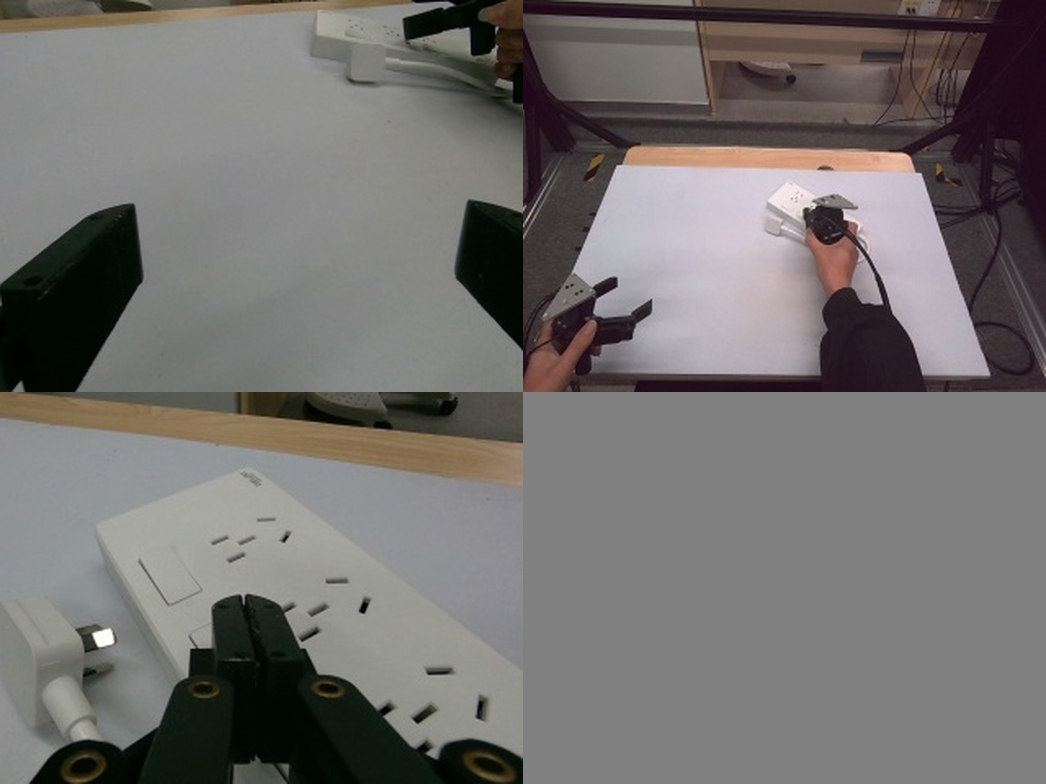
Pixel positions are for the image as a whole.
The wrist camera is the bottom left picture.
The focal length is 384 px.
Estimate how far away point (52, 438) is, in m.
0.291
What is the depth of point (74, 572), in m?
0.188
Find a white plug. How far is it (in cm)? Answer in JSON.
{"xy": [27, 651], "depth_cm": 11.4}
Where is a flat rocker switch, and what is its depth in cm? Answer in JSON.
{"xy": [169, 575], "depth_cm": 14.5}
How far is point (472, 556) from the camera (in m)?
0.175
